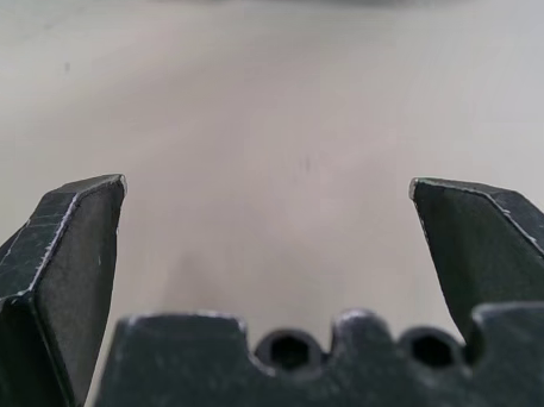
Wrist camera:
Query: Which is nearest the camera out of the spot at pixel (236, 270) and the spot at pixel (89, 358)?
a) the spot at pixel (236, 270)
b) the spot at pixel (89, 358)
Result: b) the spot at pixel (89, 358)
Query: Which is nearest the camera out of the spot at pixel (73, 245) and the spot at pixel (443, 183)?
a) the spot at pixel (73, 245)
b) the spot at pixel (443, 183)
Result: a) the spot at pixel (73, 245)
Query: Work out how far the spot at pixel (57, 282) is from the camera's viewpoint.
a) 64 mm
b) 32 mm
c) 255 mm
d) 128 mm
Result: a) 64 mm
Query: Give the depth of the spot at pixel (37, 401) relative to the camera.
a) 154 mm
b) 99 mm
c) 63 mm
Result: c) 63 mm
